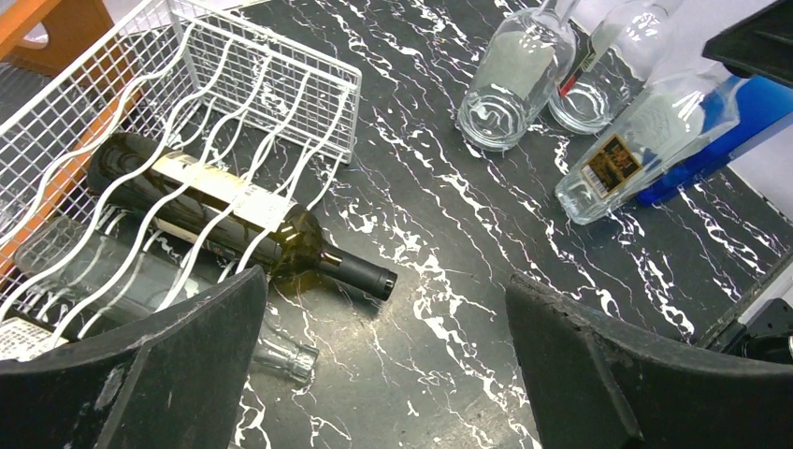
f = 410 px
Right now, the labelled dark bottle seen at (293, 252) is 232 mm from the gripper tips.
